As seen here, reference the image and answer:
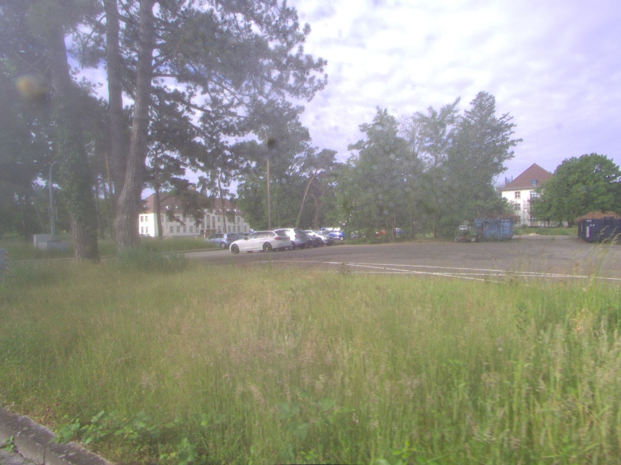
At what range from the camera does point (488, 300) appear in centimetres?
527

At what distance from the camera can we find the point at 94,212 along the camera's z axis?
42.8 ft

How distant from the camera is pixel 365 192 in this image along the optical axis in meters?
31.1

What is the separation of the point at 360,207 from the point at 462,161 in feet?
28.2

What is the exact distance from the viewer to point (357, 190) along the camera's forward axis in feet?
99.0

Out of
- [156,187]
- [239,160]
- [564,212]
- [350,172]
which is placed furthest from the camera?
[564,212]

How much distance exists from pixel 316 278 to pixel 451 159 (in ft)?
75.0

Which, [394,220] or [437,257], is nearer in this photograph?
[437,257]

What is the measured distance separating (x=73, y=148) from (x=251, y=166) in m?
7.33

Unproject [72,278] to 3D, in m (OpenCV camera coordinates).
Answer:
(-5.71, 1.07, 9.23)

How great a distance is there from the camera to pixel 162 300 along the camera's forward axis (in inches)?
259

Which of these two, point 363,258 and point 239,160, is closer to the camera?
point 363,258

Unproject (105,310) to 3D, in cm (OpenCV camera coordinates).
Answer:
(-322, 119, 602)

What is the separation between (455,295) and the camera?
5.43 m

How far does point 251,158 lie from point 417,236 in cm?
2194

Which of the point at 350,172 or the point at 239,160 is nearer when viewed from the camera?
the point at 239,160

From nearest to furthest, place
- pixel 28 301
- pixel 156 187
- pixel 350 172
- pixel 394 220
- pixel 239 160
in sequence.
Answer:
pixel 28 301
pixel 239 160
pixel 350 172
pixel 394 220
pixel 156 187

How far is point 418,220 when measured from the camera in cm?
3037

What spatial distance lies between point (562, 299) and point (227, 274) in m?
6.52

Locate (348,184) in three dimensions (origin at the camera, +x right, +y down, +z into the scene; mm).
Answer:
(3194, -3801, 31554)

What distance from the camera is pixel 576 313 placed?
391 centimetres

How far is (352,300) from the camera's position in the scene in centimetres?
579

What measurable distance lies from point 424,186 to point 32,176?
124 feet
